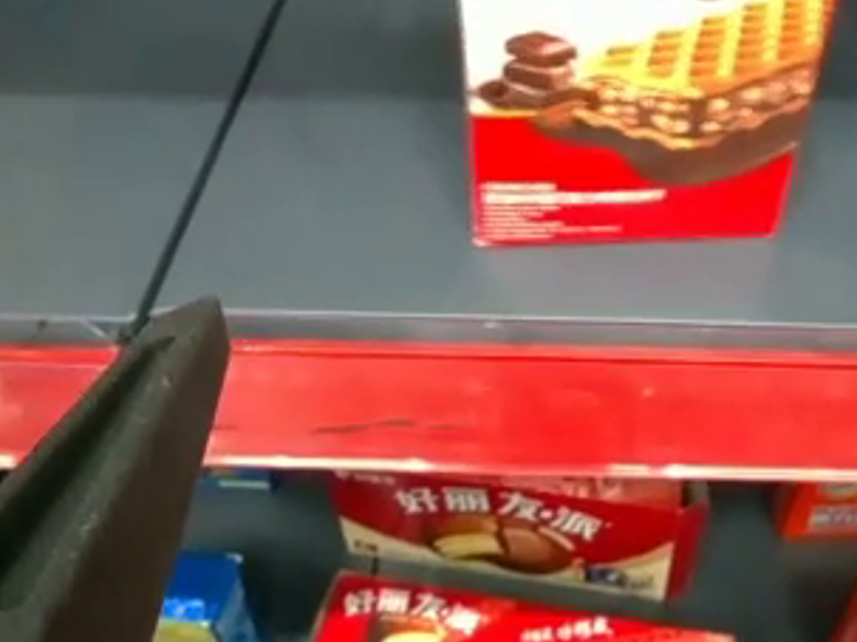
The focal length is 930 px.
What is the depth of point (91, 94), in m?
0.375
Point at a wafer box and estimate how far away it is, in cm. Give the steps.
Position in the image: (654, 38)
Opposite edges: (465, 50), (824, 50)
Apparent span = 824 - 465 = 359 px
True span ≈ 10.3 cm
Depth = focal length × true span / apparent span = 930 × 10.3 / 359 = 26.7 cm
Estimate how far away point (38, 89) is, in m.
0.377
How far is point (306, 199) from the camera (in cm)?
33.0
